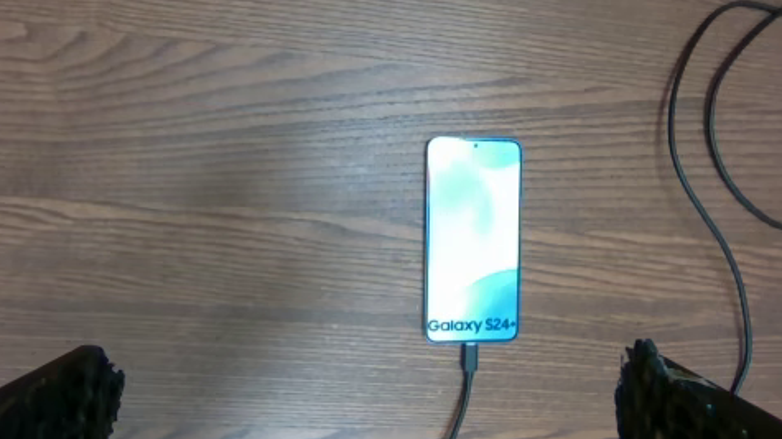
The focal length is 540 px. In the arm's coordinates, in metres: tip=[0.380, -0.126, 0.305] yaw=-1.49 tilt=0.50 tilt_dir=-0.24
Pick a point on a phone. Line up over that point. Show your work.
Phone: pixel (470, 163)
Where the gripper would land: (303, 239)
Offset right in the image ≈ 0.126 m
Offset up in the image ≈ 0.059 m
Image right, in the arm's axes = (cos(yaw), sin(yaw)) = (cos(-1.49), sin(-1.49)) = (0.081, -0.997)
Image up, in the arm's axes = (-sin(yaw), cos(yaw)) = (0.997, 0.081)
Move = offset right * image right + offset up * image up = 0.126 * (0.081, -0.997) + 0.059 * (0.997, 0.081) = (0.069, -0.121) m
New position = tip + move = (0.380, -0.126) + (0.069, -0.121) = (0.449, -0.247) m
Distance to move = sqrt(0.069^2 + (-0.121)^2) = 0.139 m
Already lined up (within 0.02 m)? 0.139 >= 0.02, so no
